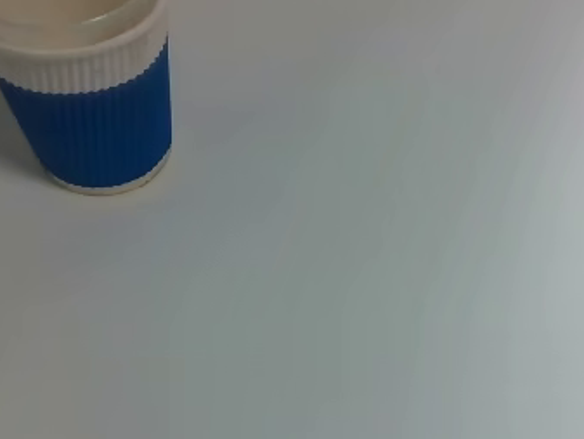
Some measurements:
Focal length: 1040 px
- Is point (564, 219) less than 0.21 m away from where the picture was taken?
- no
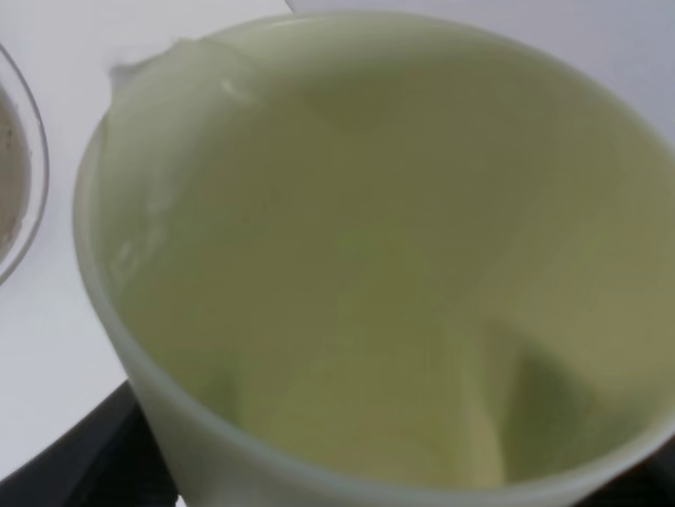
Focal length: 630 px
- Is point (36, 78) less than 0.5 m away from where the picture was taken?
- yes
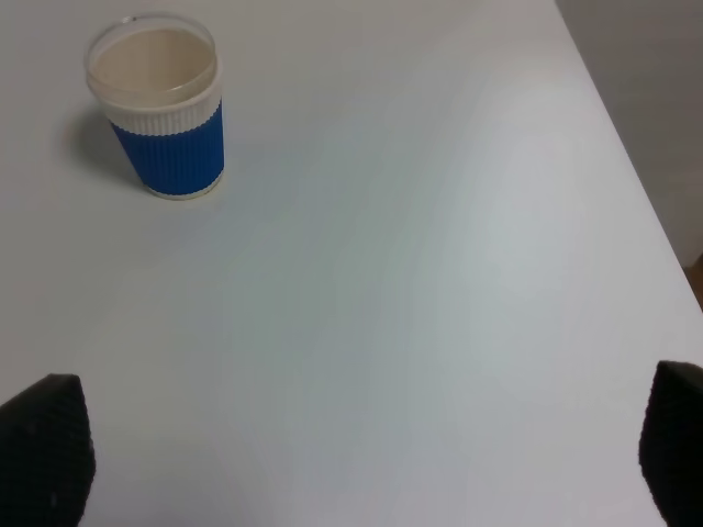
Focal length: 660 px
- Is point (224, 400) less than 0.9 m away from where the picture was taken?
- yes
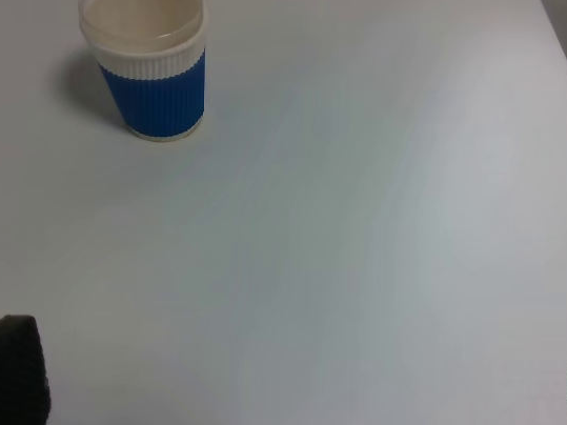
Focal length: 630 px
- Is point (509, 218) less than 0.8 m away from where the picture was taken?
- yes
